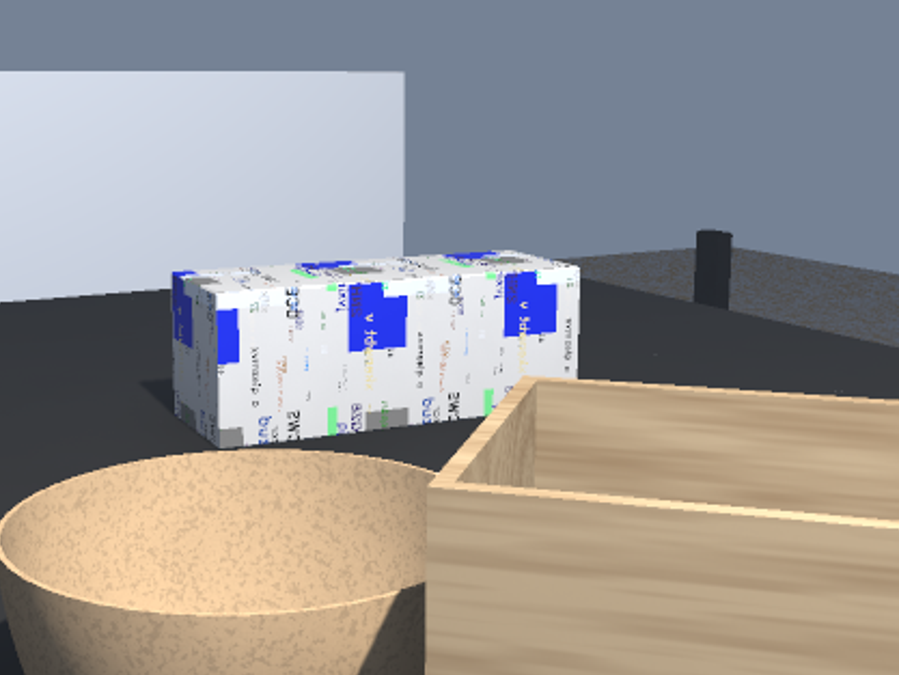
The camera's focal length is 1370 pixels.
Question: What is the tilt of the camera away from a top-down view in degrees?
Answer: 79 degrees

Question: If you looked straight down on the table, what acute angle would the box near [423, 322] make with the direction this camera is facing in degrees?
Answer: 62 degrees

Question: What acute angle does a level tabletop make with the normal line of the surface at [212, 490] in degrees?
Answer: 7 degrees

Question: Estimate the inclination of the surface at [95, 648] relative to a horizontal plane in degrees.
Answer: 83 degrees

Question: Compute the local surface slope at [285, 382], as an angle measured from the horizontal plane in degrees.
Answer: 90 degrees

